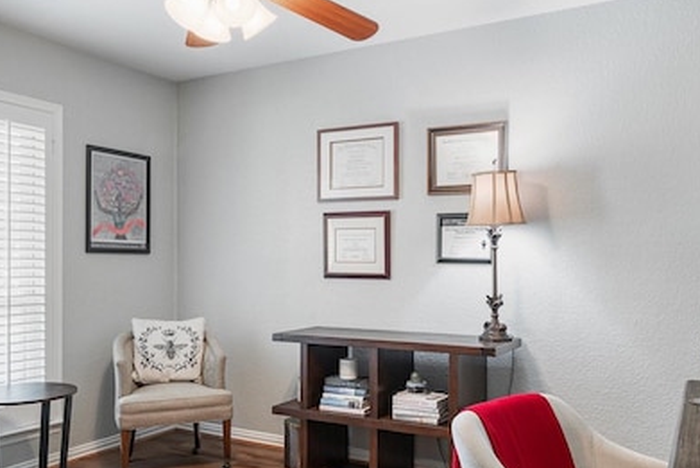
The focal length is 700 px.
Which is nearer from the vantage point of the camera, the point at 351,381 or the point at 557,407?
the point at 557,407

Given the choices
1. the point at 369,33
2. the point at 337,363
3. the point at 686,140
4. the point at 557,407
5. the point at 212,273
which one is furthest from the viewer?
the point at 212,273

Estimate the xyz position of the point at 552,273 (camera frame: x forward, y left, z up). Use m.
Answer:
(3.61, -1.05, -0.21)

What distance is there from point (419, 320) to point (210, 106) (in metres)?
2.12

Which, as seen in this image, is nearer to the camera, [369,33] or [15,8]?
[369,33]

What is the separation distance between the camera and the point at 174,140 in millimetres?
5016

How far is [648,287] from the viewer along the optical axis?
3.37m

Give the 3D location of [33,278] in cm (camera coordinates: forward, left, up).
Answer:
(398, 182, -26)

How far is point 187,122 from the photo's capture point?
16.3 feet

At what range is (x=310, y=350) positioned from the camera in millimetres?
3815

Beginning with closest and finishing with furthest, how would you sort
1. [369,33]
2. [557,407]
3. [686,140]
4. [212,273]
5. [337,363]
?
[557,407] → [369,33] → [686,140] → [337,363] → [212,273]

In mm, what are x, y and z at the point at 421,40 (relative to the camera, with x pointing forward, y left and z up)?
(4048, -406, 1091)

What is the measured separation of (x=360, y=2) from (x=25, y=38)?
1.95m

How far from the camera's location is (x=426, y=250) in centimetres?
399

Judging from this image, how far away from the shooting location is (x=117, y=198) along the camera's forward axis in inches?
178

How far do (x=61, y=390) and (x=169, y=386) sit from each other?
72cm

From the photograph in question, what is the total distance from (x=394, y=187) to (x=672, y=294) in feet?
5.25

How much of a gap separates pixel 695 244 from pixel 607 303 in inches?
19.0

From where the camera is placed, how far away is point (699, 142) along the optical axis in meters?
3.30

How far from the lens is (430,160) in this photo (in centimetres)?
397

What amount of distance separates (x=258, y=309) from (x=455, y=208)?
4.95 ft

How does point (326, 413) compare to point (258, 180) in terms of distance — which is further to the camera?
point (258, 180)

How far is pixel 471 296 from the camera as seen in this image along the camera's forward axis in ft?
12.5
